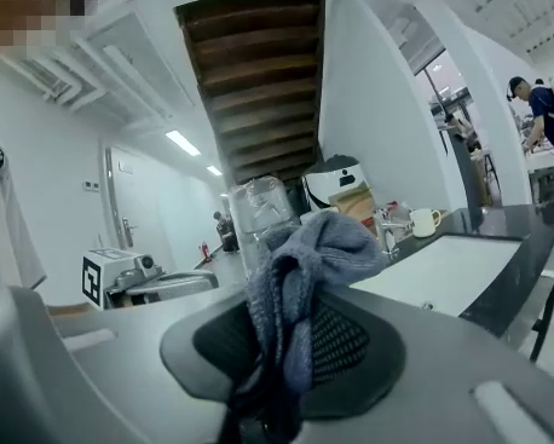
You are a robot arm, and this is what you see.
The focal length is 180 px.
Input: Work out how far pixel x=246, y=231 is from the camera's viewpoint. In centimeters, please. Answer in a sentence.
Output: The depth of pixel x=246, y=231 is 158.5 centimeters.
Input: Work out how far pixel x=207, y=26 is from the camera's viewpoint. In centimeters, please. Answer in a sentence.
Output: The depth of pixel x=207, y=26 is 91.4 centimeters.
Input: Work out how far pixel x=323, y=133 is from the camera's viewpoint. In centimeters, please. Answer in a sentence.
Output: The depth of pixel x=323, y=133 is 202.3 centimeters.
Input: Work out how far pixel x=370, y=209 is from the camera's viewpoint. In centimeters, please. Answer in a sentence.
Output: The depth of pixel x=370, y=209 is 125.3 centimeters.
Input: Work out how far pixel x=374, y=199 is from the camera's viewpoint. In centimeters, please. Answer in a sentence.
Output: The depth of pixel x=374, y=199 is 127.3 centimeters.
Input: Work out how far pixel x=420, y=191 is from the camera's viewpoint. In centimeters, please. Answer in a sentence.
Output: The depth of pixel x=420, y=191 is 103.0 centimeters.
